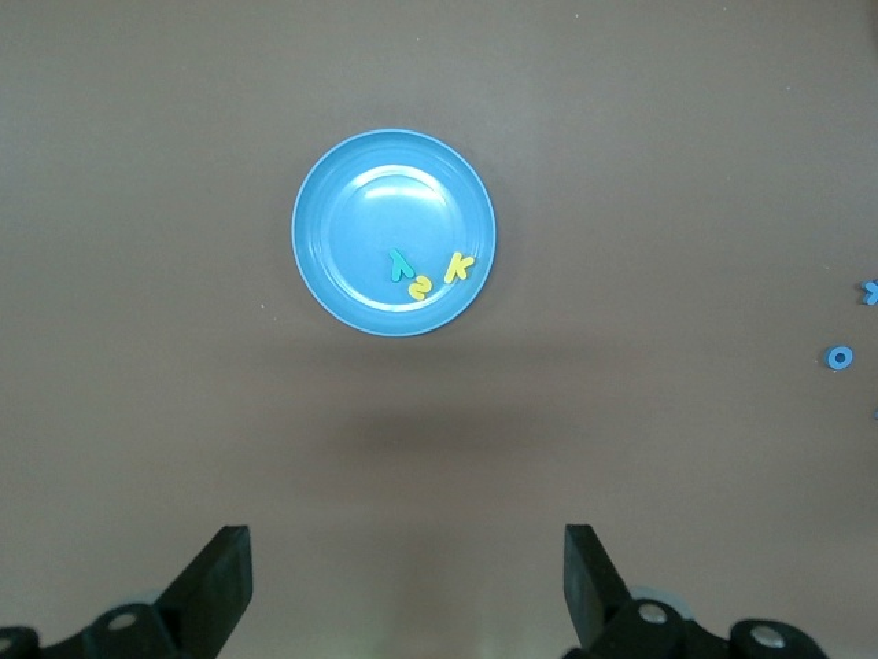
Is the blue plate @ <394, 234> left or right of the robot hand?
Left
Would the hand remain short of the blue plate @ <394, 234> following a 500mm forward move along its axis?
No
